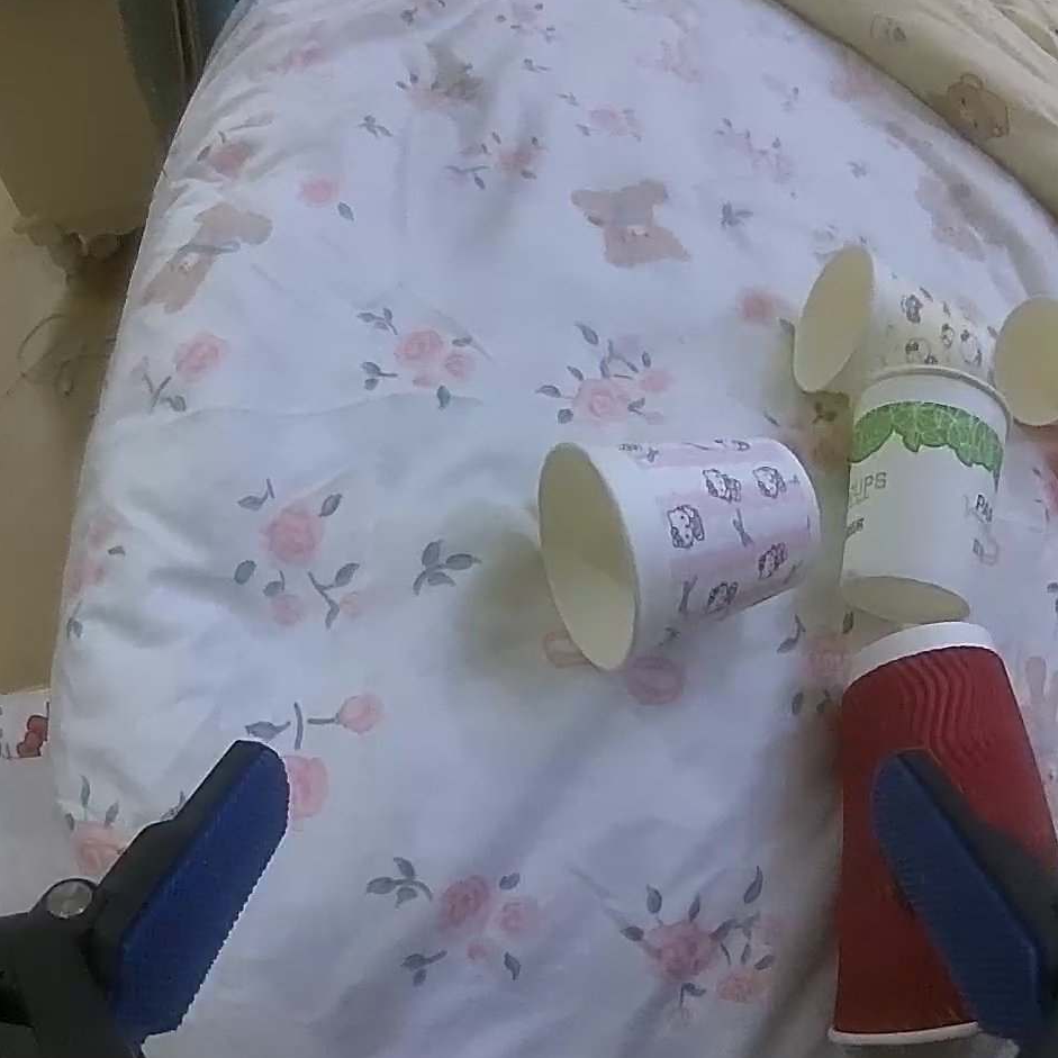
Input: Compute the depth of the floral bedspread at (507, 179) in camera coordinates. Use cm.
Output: 30.0cm
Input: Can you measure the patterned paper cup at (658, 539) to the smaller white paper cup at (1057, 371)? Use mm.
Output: 264mm
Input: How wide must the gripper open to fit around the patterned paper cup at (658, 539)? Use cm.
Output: 5.3cm
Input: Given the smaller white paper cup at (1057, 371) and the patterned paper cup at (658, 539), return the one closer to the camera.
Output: the patterned paper cup
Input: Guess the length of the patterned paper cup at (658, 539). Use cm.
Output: 8.7cm
